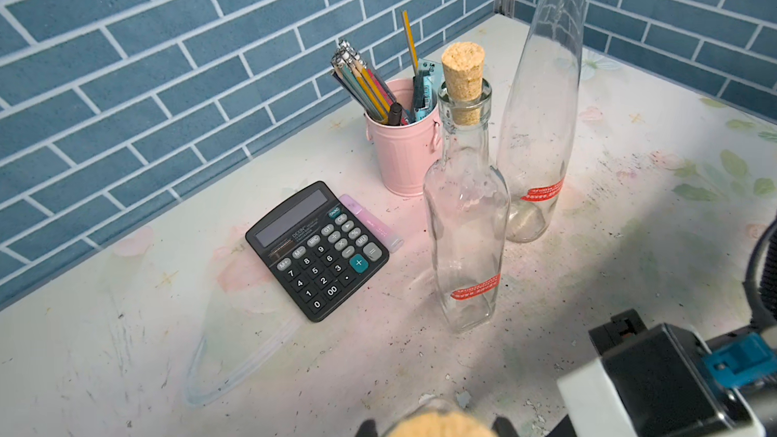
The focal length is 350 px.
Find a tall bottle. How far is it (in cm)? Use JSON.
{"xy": [540, 106], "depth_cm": 30.4}
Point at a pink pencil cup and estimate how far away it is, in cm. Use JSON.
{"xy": [406, 155], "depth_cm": 44.3}
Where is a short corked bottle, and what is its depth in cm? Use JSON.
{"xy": [465, 225], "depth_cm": 24.8}
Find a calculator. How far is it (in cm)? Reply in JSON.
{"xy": [319, 250], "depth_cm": 42.9}
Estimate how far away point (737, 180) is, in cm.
47.1
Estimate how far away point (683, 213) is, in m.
0.449
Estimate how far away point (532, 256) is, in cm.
42.9
